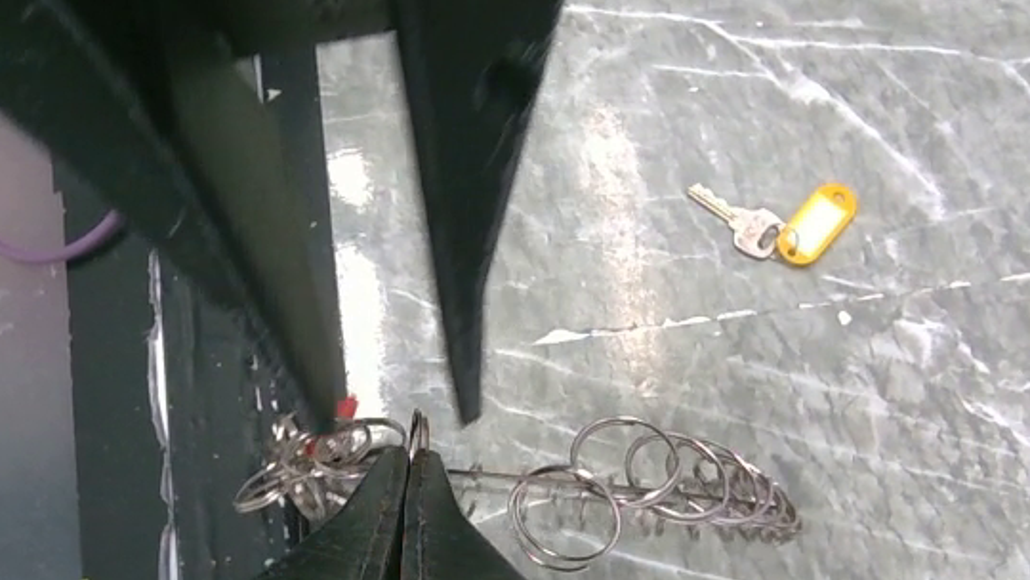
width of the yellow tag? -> Roughly 2.3 cm.
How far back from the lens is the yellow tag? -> Roughly 37.5 cm.
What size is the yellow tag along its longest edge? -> Roughly 5.0 cm.
